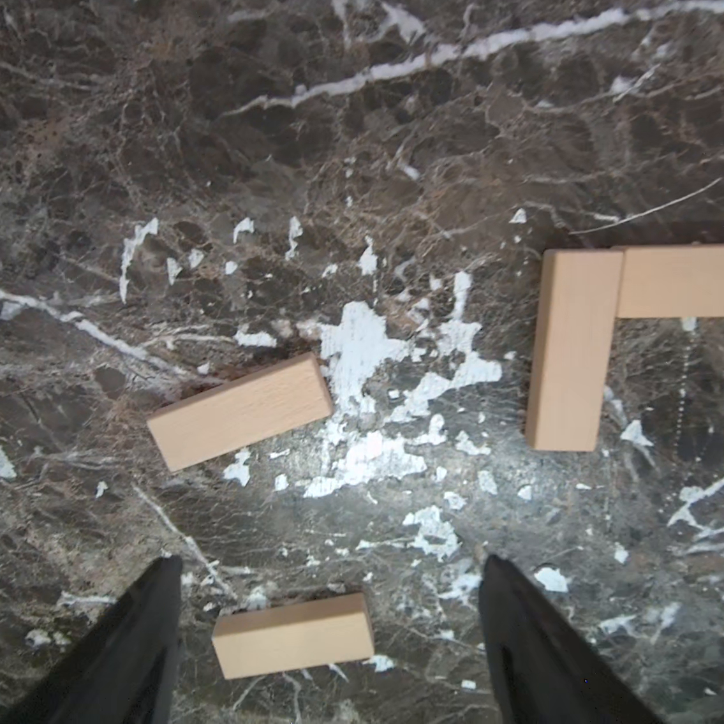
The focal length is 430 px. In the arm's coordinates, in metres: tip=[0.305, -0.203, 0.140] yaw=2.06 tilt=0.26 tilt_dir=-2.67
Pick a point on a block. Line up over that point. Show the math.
Block: at (279, 398)
Going straight down, the gripper lands at: (331, 401)
Error right in the picture: about -0.025 m
Error up in the picture: about 0.002 m
Picture right, in the arm's axes = (cos(yaw), sin(yaw)) = (cos(2.06), sin(2.06)) = (-0.470, 0.883)
Picture up, in the arm's axes = (-sin(yaw), cos(yaw)) = (-0.883, -0.470)
Move = error right * picture right + error up * picture up = -0.025 * (-0.470, 0.883) + 0.002 * (-0.883, -0.470) = (0.010, -0.023) m
New position = tip + move = (0.305, -0.203) + (0.010, -0.023) = (0.315, -0.226) m
Distance to move = sqrt(0.010^2 + (-0.023)^2) = 0.025 m
Lined up to begin with (within 0.02 m)? 0.025 >= 0.02, so no
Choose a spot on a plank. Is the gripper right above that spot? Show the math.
Plank: at (581, 275)
Going straight down, the gripper lands at: (331, 401)
Error right in the picture: about 0.111 m
Error up in the picture: about 0.057 m
Picture right, in the arm's axes = (cos(yaw), sin(yaw)) = (cos(2.06), sin(2.06)) = (-0.470, 0.883)
Picture up, in the arm's axes = (-sin(yaw), cos(yaw)) = (-0.883, -0.470)
Move = error right * picture right + error up * picture up = 0.111 * (-0.470, 0.883) + 0.057 * (-0.883, -0.470) = (-0.103, 0.071) m
New position = tip + move = (0.305, -0.203) + (-0.103, 0.071) = (0.202, -0.132) m
Distance to move = sqrt((-0.103)^2 + 0.071^2) = 0.125 m
Lined up (within 0.02 m)? 0.125 >= 0.02, so no
